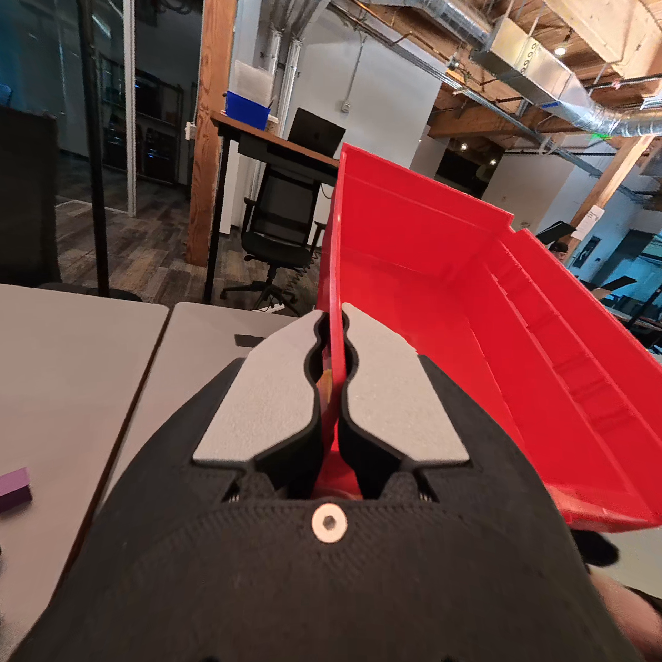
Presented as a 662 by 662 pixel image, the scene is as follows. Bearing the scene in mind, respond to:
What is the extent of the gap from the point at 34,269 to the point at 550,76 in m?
4.675

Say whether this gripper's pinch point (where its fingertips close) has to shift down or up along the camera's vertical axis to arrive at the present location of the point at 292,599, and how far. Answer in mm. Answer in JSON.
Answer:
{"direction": "down", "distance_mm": 50}

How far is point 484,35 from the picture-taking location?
270.0 cm

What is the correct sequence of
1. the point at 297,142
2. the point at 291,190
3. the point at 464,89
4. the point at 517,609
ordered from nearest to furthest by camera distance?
1. the point at 517,609
2. the point at 297,142
3. the point at 291,190
4. the point at 464,89

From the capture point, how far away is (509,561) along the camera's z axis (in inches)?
1.76

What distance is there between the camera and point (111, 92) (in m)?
3.019

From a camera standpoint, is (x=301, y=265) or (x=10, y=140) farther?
(x=301, y=265)

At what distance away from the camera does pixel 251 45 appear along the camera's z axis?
2.976m

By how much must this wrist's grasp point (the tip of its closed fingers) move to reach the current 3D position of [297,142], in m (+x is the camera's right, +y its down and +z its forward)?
(-0.209, -1.148, 1.565)

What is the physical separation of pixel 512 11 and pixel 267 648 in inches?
195.02

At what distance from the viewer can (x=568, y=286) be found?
235 mm

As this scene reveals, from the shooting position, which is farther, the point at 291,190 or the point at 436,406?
the point at 291,190

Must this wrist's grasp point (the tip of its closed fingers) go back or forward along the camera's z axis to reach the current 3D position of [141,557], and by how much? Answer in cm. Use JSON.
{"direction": "back", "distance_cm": 9.7}

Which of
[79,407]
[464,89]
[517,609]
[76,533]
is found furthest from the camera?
[464,89]

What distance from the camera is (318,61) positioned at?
143.94 inches

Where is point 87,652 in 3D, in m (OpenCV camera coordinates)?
(-0.032, 0.042, 0.036)

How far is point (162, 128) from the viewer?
4199 millimetres

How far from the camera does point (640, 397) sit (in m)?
0.172

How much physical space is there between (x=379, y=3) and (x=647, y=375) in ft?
13.233

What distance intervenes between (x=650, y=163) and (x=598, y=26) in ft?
6.719

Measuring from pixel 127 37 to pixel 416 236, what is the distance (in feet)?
13.656

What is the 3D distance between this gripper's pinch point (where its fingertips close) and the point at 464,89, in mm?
5656

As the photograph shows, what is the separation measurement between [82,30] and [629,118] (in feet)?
16.987

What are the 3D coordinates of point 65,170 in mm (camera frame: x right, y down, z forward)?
(-3891, -2346, 4068)

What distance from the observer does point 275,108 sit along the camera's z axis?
12.245 feet

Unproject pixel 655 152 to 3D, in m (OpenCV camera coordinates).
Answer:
(4.279, -2.349, 3.657)

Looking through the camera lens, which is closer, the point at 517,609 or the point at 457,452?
the point at 517,609
